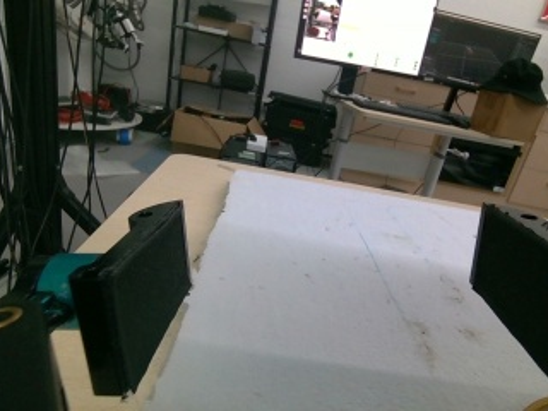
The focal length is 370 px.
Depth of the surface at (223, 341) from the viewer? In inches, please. 8.3 inches
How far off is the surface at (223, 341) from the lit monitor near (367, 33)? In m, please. 1.805 meters
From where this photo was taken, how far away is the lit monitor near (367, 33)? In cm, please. 171.3 centimeters
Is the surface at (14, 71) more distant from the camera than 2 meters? No
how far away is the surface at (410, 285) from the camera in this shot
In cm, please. 30.2 centimeters
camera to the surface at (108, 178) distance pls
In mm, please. 2057 millimeters
